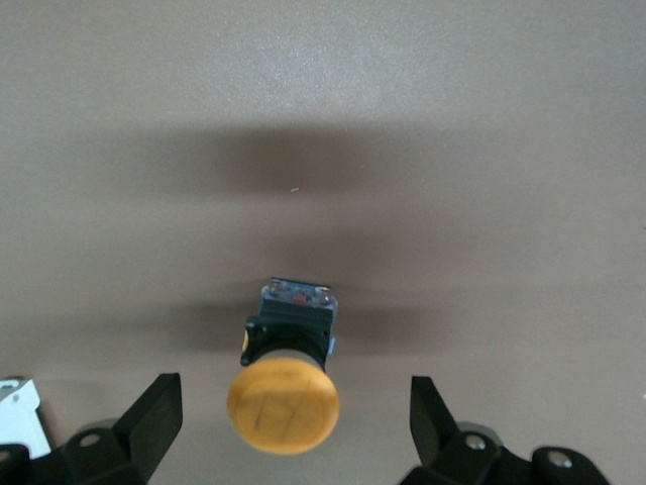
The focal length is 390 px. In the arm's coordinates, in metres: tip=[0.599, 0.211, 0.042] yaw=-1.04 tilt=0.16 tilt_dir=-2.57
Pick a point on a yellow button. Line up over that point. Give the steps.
Yellow button: at (284, 399)
Going straight down, the gripper lands at: (299, 386)
Gap right in the image ≈ -0.003 m
Gap up in the image ≈ 0.017 m (measured in the arm's xy plane; from this camera angle, the point appears below the landing spot)
Image right, in the arm's axes = (cos(yaw), sin(yaw)) = (cos(-1.04), sin(-1.04)) = (0.506, -0.862)
Image up, in the arm's axes = (-sin(yaw), cos(yaw)) = (0.862, 0.506)
Move = gap right × image right + gap up × image up = -0.003 × (0.506, -0.862) + 0.017 × (0.862, 0.506) = (0.013, 0.011) m
Goal = tip + move = (0.599, 0.211) + (0.013, 0.011) = (0.612, 0.222) m
Distance to move = √(0.013² + 0.011²) = 0.017 m
Lined up before moving (within 0.02 m)? 0.017 < 0.02, so yes
